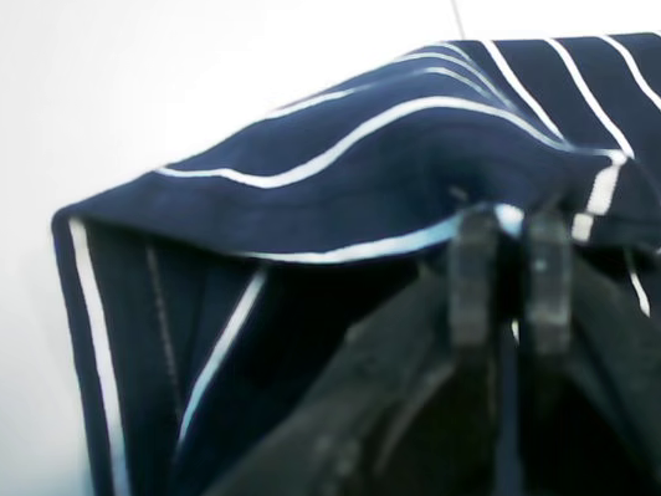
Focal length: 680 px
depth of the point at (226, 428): 17.5 centimetres
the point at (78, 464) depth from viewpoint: 17.9 centimetres
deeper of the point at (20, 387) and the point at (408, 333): the point at (20, 387)
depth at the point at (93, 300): 18.6 centimetres
